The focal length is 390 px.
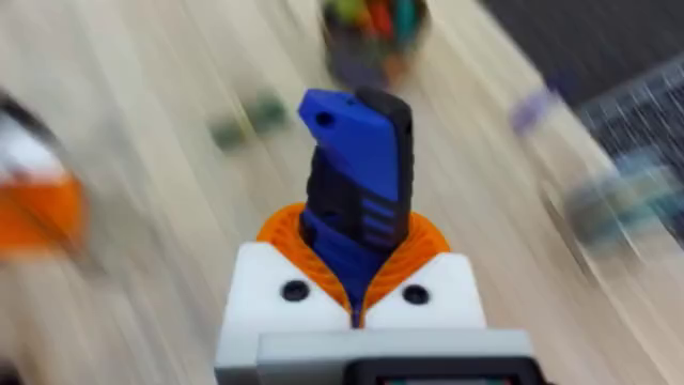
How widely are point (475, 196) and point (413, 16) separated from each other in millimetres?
242

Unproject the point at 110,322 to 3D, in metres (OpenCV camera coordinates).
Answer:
(-0.248, 0.143, 0.410)

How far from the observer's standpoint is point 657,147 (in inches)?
65.97

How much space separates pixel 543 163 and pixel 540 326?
0.701 ft

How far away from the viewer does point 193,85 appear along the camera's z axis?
52.5cm

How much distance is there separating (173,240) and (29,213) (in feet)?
0.600

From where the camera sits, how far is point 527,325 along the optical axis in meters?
0.456

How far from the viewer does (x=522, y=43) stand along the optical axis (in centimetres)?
181.7

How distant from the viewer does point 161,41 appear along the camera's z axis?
1.796 ft

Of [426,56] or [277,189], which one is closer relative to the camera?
[277,189]

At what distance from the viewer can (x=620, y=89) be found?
176.6 centimetres

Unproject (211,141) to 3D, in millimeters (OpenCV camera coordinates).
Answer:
(-172, -57, 496)

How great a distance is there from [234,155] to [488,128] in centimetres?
34.4

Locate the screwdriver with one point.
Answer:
(355, 182)

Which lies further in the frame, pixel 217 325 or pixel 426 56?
pixel 426 56

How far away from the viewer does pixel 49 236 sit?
26.7cm

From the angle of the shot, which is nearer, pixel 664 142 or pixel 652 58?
pixel 664 142

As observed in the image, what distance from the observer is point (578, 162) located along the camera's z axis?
53.7cm
